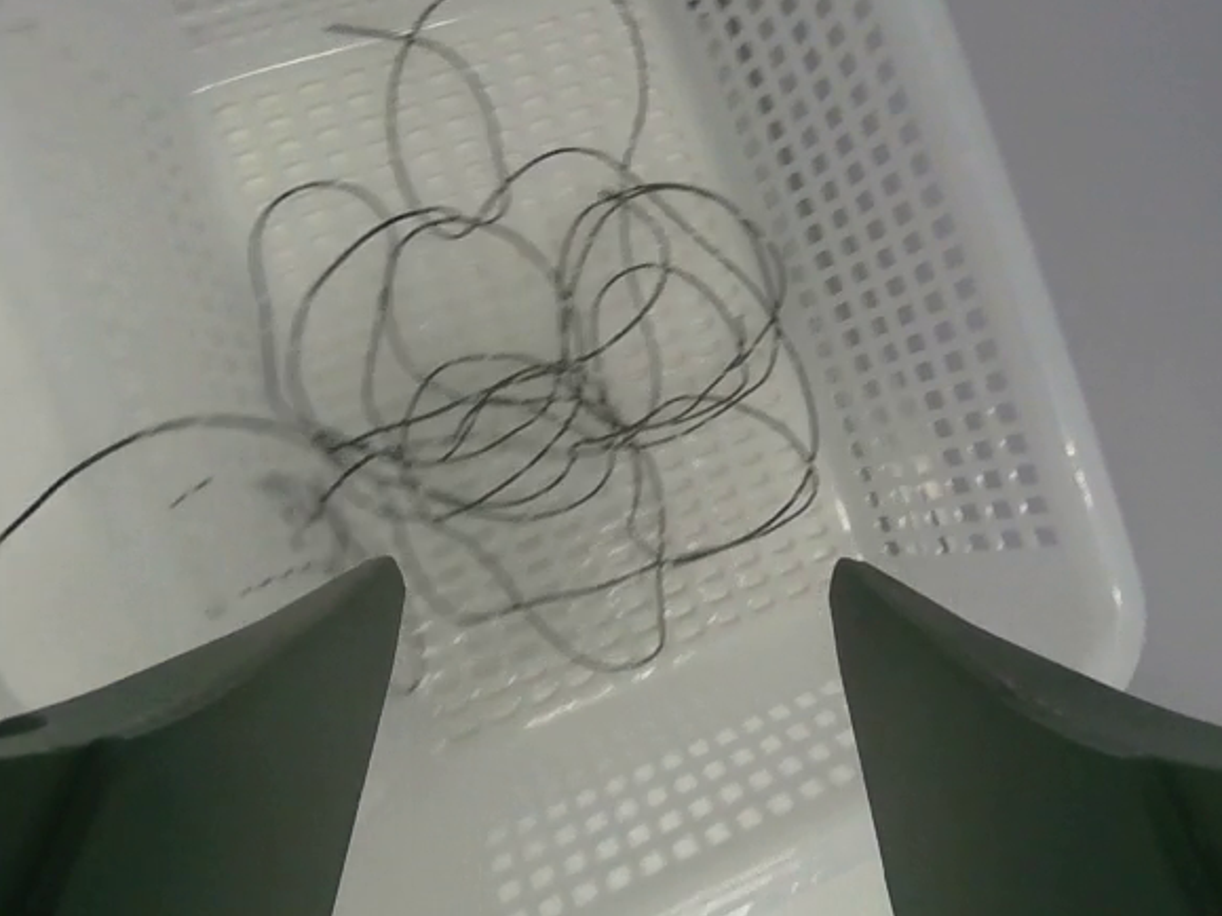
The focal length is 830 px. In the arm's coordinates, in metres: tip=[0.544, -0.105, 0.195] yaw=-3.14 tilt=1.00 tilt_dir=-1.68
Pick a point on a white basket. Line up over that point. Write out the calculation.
White basket: pixel (568, 822)
Going straight down, the gripper lands at: (534, 588)
Offset right in the picture ~ 0.009 m
Offset up in the picture ~ -0.077 m
Picture right, in the arm's axes = (cos(yaw), sin(yaw)) = (cos(-3.14), sin(-3.14)) = (-1.000, -0.002)
Picture up, in the arm's axes = (-sin(yaw), cos(yaw)) = (0.002, -1.000)
Move = offset right * picture right + offset up * picture up = 0.009 * (-1.000, -0.002) + (-0.077) * (0.002, -1.000) = (-0.009, 0.077) m
Target = tip + move = (0.544, -0.105) + (-0.009, 0.077) = (0.535, -0.028) m
Length of the move = sqrt((-0.009)**2 + 0.077**2) = 0.078 m
Already lined up (within 0.02 m)? 0.078 >= 0.02, so no
